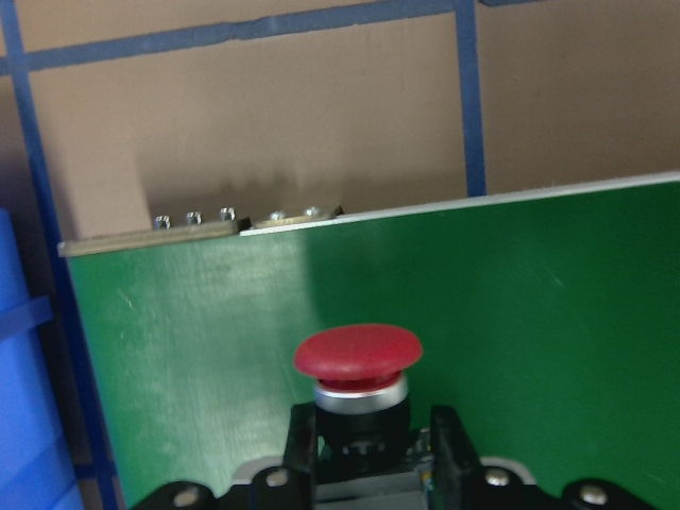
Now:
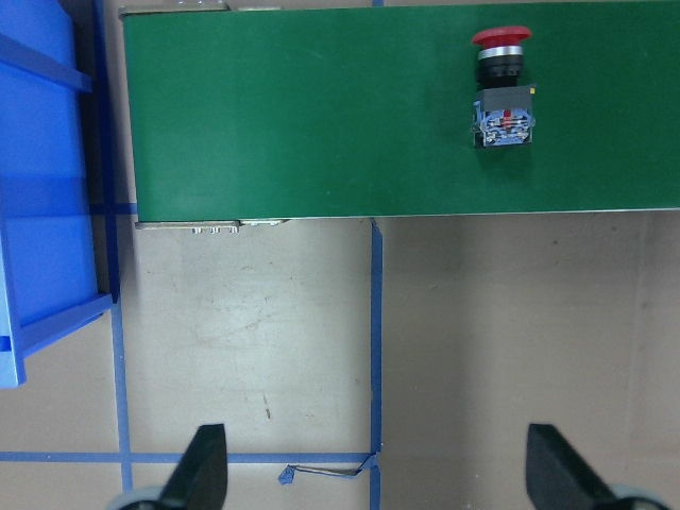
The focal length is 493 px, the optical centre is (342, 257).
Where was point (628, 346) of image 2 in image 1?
out of view
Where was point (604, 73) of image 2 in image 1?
out of view
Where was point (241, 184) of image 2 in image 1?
hidden
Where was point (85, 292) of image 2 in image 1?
out of view
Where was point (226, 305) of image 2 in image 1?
out of view
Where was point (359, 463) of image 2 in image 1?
out of view
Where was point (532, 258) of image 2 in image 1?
out of view
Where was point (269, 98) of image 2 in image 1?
hidden
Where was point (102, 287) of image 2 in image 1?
out of view
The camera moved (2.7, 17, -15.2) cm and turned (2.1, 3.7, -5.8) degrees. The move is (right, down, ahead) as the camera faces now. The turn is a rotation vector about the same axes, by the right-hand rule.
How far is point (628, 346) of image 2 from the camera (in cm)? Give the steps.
Same point in image 1: out of view, so can't triangulate
Estimated depth ≈ 45.6 cm
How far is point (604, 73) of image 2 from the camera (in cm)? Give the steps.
Same point in image 1: out of view, so can't triangulate
Estimated depth ≈ 36.1 cm
